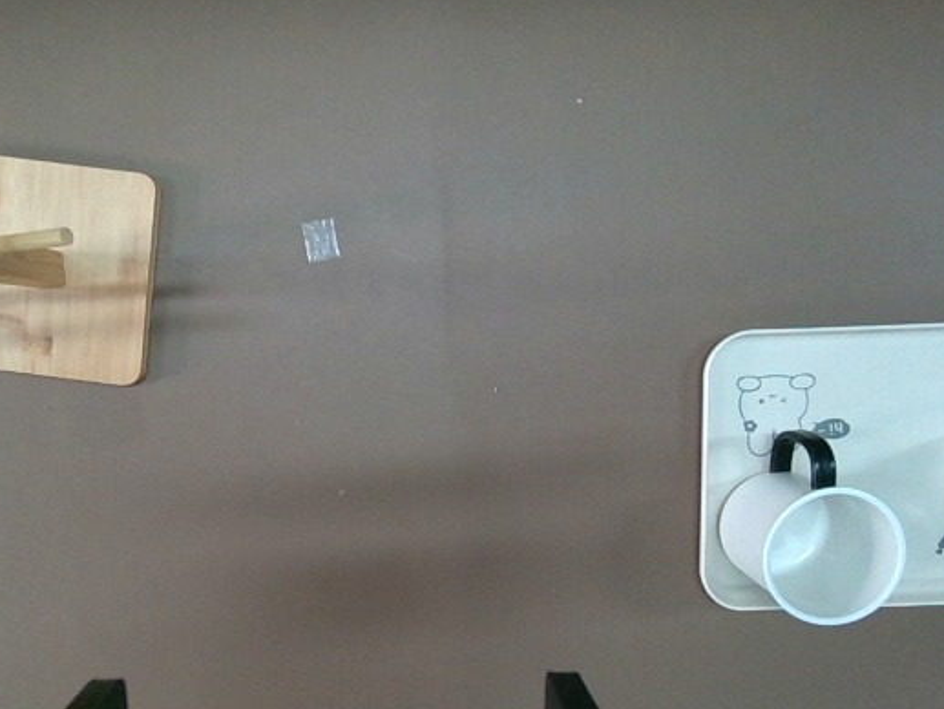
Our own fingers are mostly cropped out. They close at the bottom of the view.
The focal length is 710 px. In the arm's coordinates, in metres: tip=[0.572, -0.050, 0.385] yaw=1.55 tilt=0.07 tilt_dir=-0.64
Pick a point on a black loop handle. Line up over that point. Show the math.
Black loop handle: at (815, 444)
Spot straight below the gripper: (392, 433)
Error right in the picture ≈ 0.291 m
Error up in the picture ≈ -0.003 m
Picture right, in the arm's axes = (cos(yaw), sin(yaw)) = (cos(1.55), sin(1.55)) = (0.021, 1.000)
Picture up, in the arm's axes = (-sin(yaw), cos(yaw)) = (-1.000, 0.021)
Move = error right × picture right + error up × picture up = 0.291 × (0.021, 1.000) + (-0.003) × (-1.000, 0.021) = (0.009, 0.291) m
Target = tip + move = (0.572, -0.050) + (0.009, 0.291) = (0.581, 0.241) m
Length of the move = √(0.009² + 0.291²) = 0.291 m
Already lined up (within 0.02 m)? 0.291 ≥ 0.02, so no
